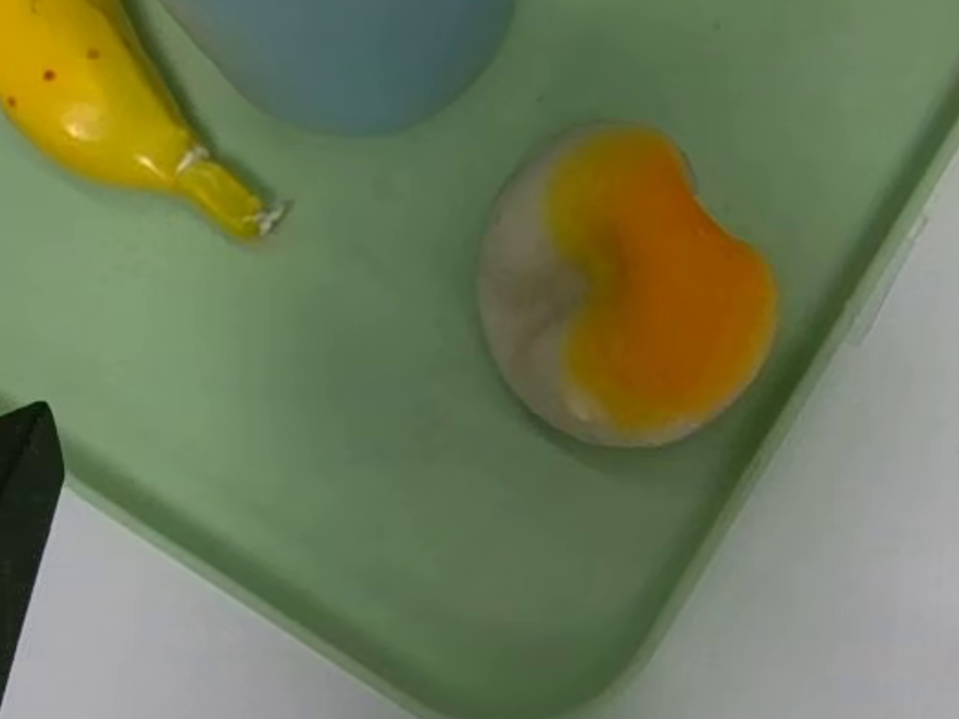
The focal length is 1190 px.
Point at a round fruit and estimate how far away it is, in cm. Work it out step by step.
Pixel: (626, 283)
Edges: (519, 171), (711, 419)
Size in pixels = sqrt((711 - 519)^2 + (419 - 171)^2) = 314 px
True size ≈ 5.8 cm
Distance = focal length * true size / size in pixels = 1190 * 5.8 / 314 = 22.0 cm
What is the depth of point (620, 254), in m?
0.207
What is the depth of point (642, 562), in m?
0.246
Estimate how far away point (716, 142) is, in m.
0.251
